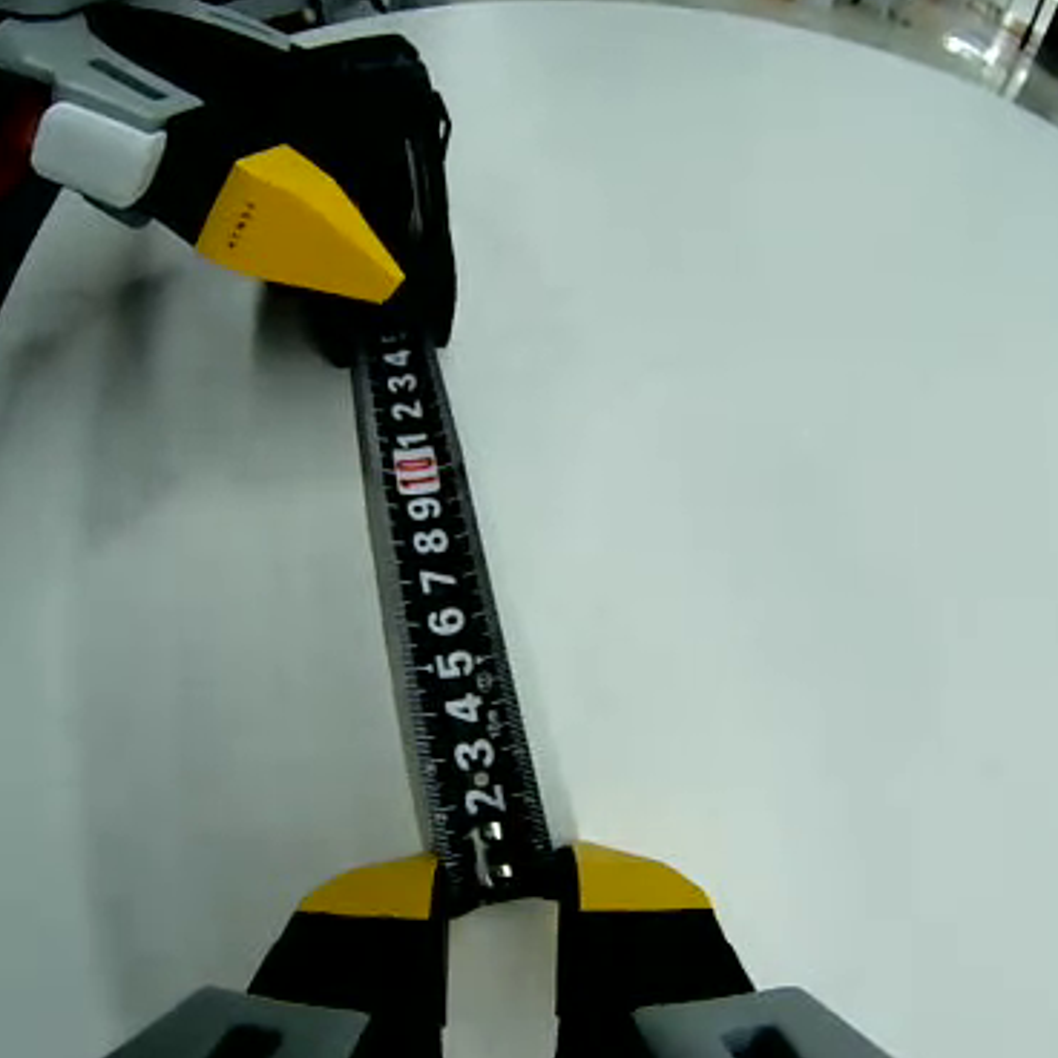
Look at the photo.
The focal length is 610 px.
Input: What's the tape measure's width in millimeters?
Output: 23
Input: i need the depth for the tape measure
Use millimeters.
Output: 118
